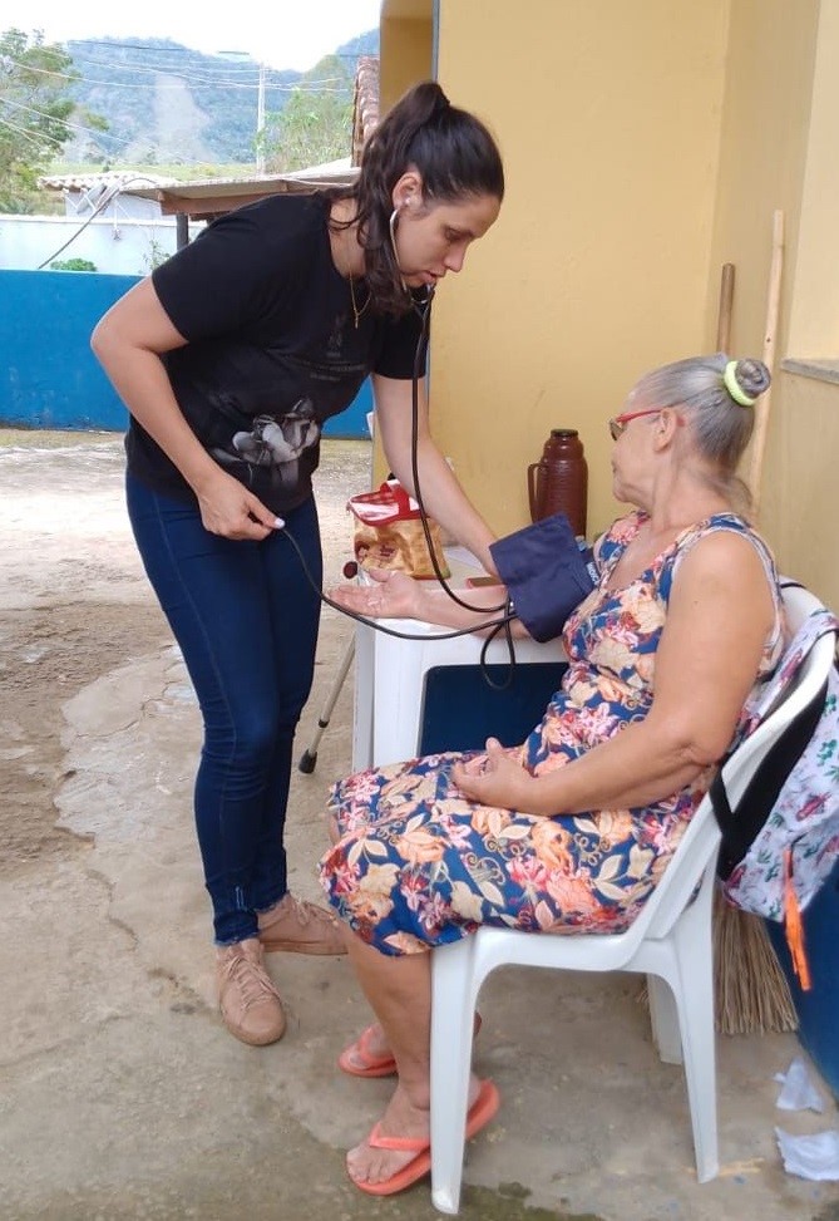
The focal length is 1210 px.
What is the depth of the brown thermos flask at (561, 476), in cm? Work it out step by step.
Edge pixels: (576, 430), (576, 535)
Real span ≈ 24.8 cm
Span in the image = 535 − 430 = 105 px
Depth = focal length × real span / span in the image = 1210 × 24.8 / 105 = 285.8 cm
